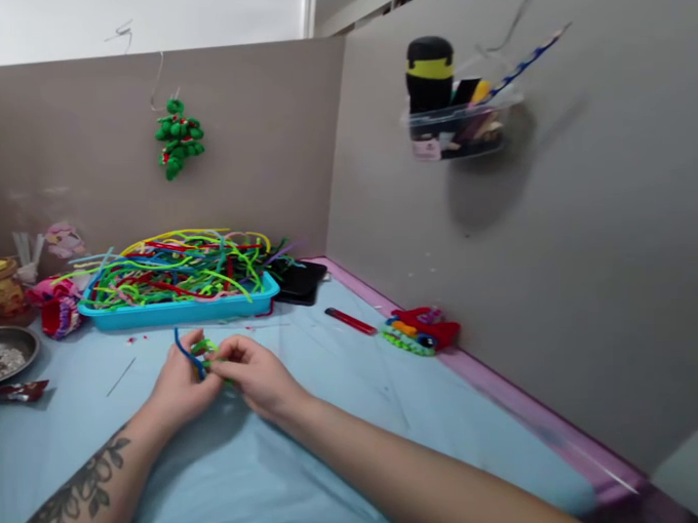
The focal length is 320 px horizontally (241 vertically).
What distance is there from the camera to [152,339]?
490mm

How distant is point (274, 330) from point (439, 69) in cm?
48.8

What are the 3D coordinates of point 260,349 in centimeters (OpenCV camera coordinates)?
(-9.8, 14.3, 39.8)

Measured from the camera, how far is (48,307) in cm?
43.7

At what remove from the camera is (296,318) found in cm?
61.1

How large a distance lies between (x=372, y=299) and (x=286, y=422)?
40.6cm

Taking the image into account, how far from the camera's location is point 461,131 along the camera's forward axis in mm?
421

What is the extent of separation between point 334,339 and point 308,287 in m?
0.176

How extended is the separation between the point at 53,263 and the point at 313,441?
0.628 metres

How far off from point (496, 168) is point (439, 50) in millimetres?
189

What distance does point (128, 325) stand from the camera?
49.2 centimetres

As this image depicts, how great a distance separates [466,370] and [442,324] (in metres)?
0.079

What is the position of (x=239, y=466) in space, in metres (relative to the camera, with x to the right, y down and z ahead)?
(-0.105, 0.280, 0.340)

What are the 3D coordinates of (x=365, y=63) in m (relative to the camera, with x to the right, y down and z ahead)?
(0.032, -0.455, 0.608)

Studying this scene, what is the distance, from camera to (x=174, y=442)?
0.337 meters

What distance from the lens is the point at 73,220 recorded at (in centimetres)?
50.4

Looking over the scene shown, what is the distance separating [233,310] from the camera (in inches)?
22.69

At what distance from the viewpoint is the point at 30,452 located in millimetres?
270
